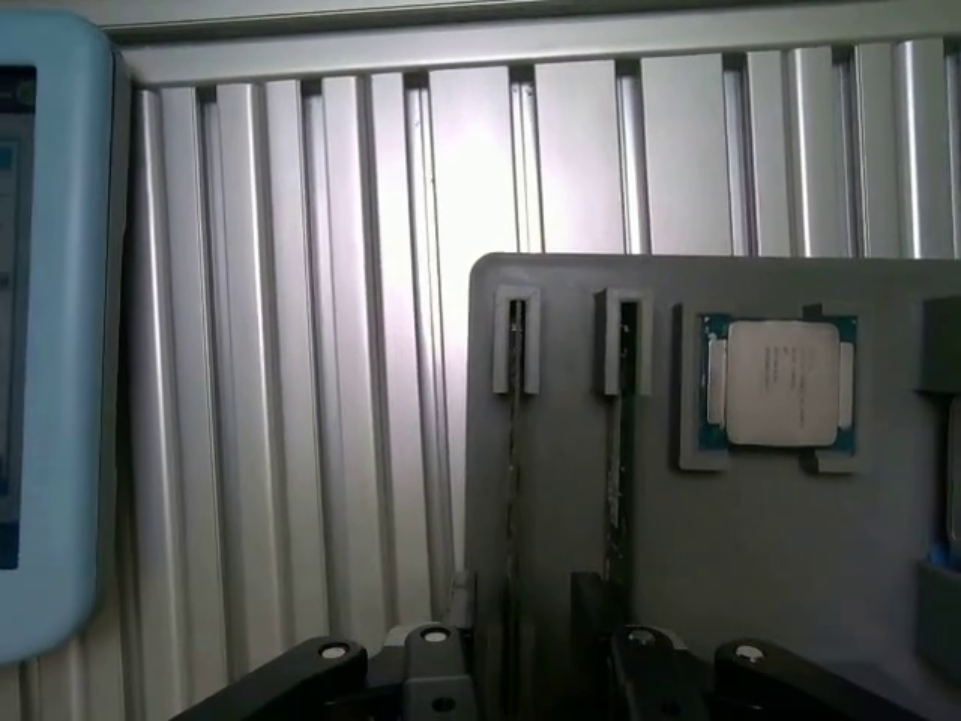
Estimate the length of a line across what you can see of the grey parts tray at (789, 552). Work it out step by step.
Actual size ≈ 16.9 cm
Edge pixels: (467, 483), (942, 488)
Size in the image = √((942 − 467)² + (488 − 483)²) = 475 px
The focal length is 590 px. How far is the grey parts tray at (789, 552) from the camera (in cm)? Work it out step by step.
Depth = focal length × actual size / size in the image = 590 × 16.9 / 475 = 21.0 cm
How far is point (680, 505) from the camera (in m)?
0.211
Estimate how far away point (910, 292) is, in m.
0.209
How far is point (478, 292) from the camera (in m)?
0.214
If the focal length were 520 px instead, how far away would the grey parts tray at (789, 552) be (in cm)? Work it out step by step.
Depth = focal length × actual size / size in the image = 520 × 16.9 / 475 = 18.5 cm
